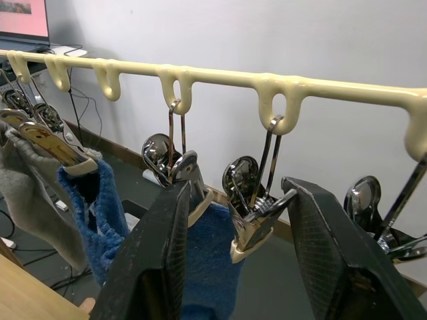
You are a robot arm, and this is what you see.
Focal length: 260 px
[request] Estimate the camera's range to the point at (33, 291). Use a full sentence.
[reply] The camera sees the point at (33, 291) at a depth of 0.285 m.
[request] Which is more close to camera, the point at (275, 85) or the point at (181, 85)? Use a full sentence.
[reply] Between the point at (275, 85) and the point at (181, 85), the one closer to the camera is the point at (275, 85).
[request] From this vantage point, how far off is the point at (297, 218)? Use a full sentence.
[reply] From where the picture was taken, the point at (297, 218) is about 0.089 m away.
